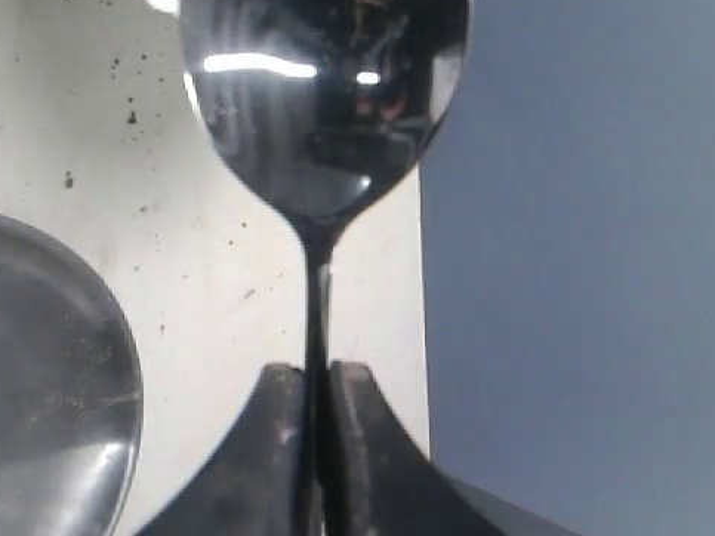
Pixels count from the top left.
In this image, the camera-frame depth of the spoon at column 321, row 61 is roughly 106mm.
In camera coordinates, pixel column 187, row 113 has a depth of 327mm.
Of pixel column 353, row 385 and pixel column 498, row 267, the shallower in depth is pixel column 353, row 385.
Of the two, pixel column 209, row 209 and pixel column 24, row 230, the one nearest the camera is pixel column 24, row 230.
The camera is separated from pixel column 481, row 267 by 892mm.
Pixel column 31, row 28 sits 258mm from the camera.
